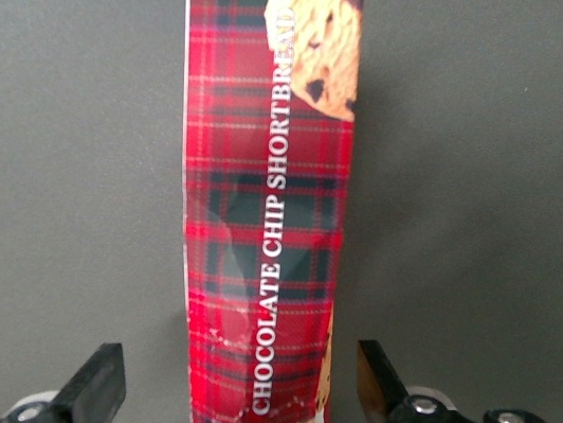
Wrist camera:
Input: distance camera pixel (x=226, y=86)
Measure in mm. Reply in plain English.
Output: Pixel (x=226, y=86) sits 92 millimetres from the camera.
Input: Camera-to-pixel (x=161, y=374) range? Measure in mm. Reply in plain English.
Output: The distance from the camera to pixel (x=161, y=374) is 193 millimetres.
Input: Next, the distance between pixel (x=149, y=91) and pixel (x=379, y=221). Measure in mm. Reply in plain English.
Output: Taking depth into account, pixel (x=149, y=91) and pixel (x=379, y=221) are 116 millimetres apart.
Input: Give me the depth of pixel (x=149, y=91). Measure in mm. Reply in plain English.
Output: Looking through the camera, pixel (x=149, y=91) is about 180 millimetres away.
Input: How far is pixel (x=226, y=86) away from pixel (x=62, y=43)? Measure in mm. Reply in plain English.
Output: The actual distance between pixel (x=226, y=86) and pixel (x=62, y=43) is close to 131 millimetres.
